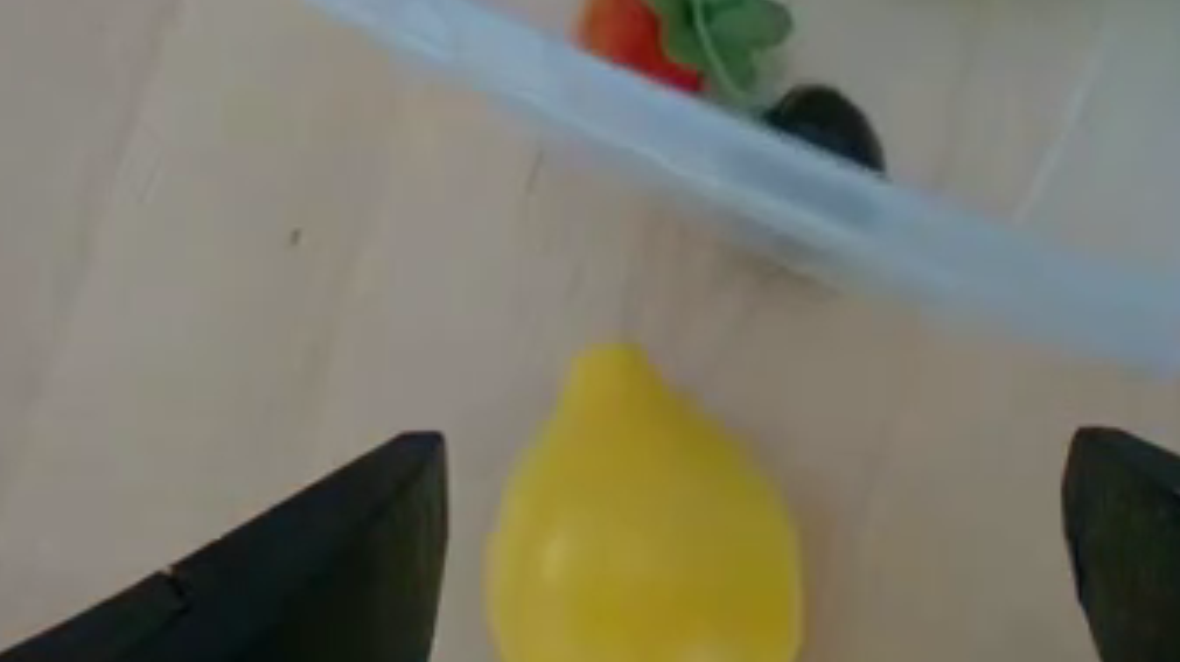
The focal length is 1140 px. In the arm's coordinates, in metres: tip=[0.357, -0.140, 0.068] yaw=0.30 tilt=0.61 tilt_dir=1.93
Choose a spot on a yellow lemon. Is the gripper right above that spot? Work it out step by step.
Yellow lemon: pixel (649, 541)
Spot straight below the gripper: (715, 510)
Error right in the image: about -0.008 m
Error up in the image: about -0.004 m
Image right, in the arm's axes = (cos(yaw), sin(yaw)) = (cos(0.30), sin(0.30)) = (0.955, 0.296)
Image up, in the arm's axes = (-sin(yaw), cos(yaw)) = (-0.296, 0.955)
Move = error right * image right + error up * image up = -0.008 * (0.955, 0.296) + (-0.004) * (-0.296, 0.955) = (-0.006, -0.006) m
Goal = tip + move = (0.357, -0.140) + (-0.006, -0.006) = (0.351, -0.146) m
Length of the move = sqrt((-0.006)^2 + (-0.006)^2) = 0.008 m
Lined up (within 0.02 m)? 0.008 < 0.02, so yes
